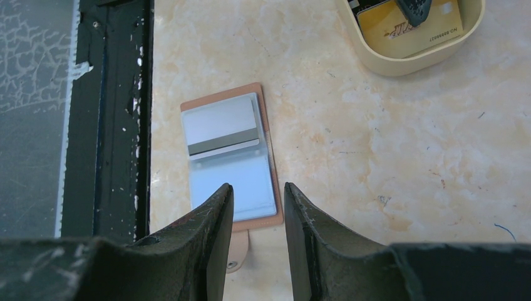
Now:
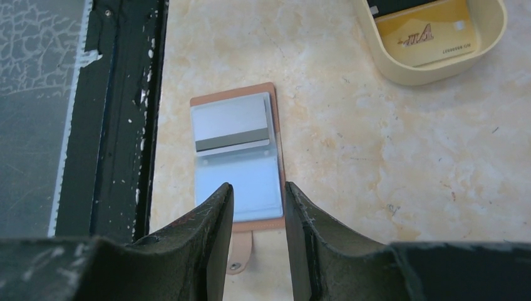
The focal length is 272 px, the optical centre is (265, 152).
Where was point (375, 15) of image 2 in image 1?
[356, 9]
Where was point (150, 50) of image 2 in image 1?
[139, 58]
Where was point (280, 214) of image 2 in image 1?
[273, 212]
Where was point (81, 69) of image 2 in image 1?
[74, 81]
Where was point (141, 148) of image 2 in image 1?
[136, 156]
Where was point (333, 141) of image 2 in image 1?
[322, 136]
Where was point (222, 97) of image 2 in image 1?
[211, 100]
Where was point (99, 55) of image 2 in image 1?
[90, 67]
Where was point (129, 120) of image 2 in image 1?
[124, 129]
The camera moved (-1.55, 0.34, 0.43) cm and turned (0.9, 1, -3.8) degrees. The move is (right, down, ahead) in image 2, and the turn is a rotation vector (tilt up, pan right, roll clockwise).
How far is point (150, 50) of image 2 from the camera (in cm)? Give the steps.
Same point in image 1: (139, 58)
Lens distortion: small
With the camera's turn undone = (139, 58) rotated by (-0.9, -1, 3.8) degrees = (140, 54)
Parallax in x = 140 - 150 = -10 px
Pixels from centre = 140 - 265 = -125 px
Depth = (focal length · move right - pixels from centre · move ahead) / parallax = (272 · (-1.55) - (-125) · 0.43) / (-10) = (-421.6 - (-53.75)) / (-10) = -367.85 / (-10) = 36.8 cm
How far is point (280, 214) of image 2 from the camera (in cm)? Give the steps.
Same point in image 1: (273, 212)
Lens distortion: small
With the camera's turn undone = (273, 212) rotated by (-0.9, -1, 3.8) degrees = (264, 217)
Parallax in x = 264 - 280 = -16 px
Pixels from centre = 264 - 265 = -1 px
Depth = (focal length · move right - pixels from centre · move ahead) / parallax = (272 · (-1.55) - (-1) · 0.43) / (-16) = (-421.6 - (-0.43)) / (-16) = -421.17 / (-16) = 26.3 cm
